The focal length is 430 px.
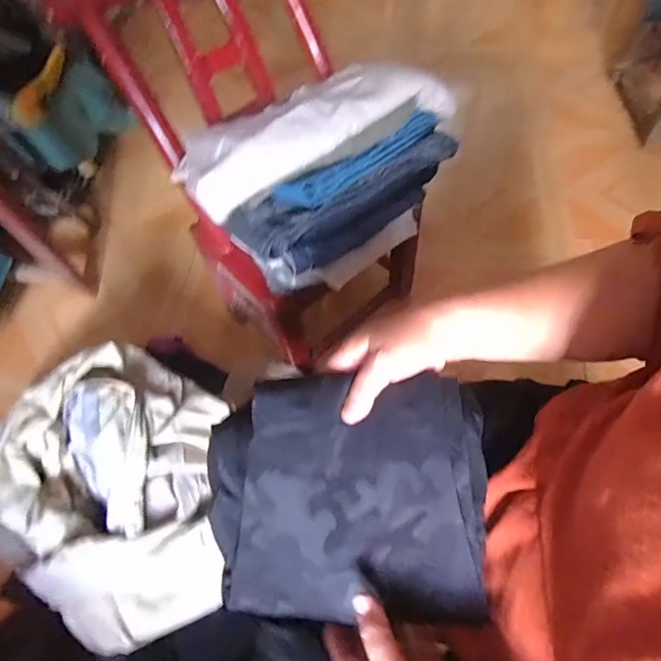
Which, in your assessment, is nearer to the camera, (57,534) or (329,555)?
(329,555)

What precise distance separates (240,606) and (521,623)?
245 millimetres

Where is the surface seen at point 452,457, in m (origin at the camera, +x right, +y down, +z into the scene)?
(0.103, 0.107, 0.361)

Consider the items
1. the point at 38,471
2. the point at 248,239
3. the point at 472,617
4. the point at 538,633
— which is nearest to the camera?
the point at 538,633

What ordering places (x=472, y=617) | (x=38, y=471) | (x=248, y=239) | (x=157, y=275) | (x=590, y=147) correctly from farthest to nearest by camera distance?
1. (x=590, y=147)
2. (x=157, y=275)
3. (x=38, y=471)
4. (x=248, y=239)
5. (x=472, y=617)

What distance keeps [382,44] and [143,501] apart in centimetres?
163.2

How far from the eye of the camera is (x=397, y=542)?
0.366m

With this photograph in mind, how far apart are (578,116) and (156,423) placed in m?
1.525

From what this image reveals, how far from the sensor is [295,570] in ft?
1.245

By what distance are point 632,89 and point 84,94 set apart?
172.8 cm

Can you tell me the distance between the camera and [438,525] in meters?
0.362

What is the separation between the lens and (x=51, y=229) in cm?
116.9

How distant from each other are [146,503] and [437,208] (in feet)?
3.185

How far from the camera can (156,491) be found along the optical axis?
645 millimetres

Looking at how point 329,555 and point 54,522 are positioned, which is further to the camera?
point 54,522

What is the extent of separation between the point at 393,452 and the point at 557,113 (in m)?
1.461

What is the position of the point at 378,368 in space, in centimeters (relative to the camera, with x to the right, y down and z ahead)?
(4.1, 3.3, 36.4)

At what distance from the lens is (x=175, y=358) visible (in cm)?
87.1

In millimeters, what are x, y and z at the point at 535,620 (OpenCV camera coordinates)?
(153, 217, 320)

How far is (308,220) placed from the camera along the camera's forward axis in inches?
23.54

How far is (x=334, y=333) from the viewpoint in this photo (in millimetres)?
1028

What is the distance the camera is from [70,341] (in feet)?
3.668

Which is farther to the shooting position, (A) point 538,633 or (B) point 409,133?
(B) point 409,133
